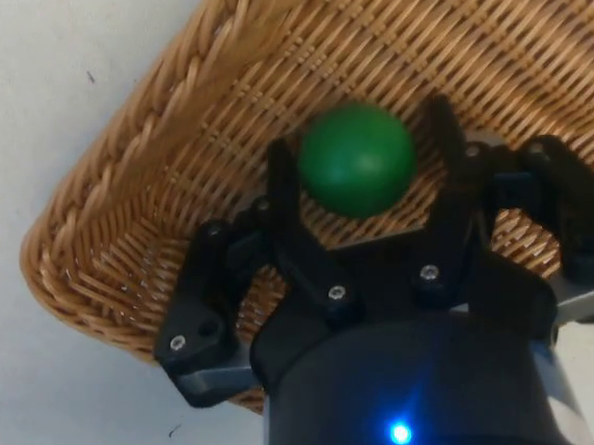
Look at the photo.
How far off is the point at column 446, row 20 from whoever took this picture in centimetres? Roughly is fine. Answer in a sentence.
The point at column 446, row 20 sits about 24 cm away.
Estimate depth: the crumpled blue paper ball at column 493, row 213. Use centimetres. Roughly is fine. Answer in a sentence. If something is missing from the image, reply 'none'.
none
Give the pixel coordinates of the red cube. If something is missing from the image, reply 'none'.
none
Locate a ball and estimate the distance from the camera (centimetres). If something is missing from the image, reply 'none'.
column 357, row 160, 22 cm
